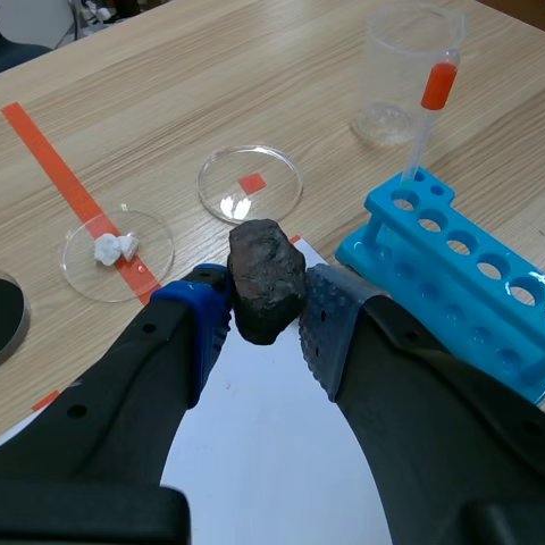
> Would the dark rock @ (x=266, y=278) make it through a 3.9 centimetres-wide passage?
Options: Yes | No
Yes
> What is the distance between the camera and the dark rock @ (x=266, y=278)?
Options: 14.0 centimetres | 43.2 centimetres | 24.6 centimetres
14.0 centimetres
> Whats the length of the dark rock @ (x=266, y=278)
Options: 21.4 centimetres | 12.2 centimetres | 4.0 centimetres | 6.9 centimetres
4.0 centimetres
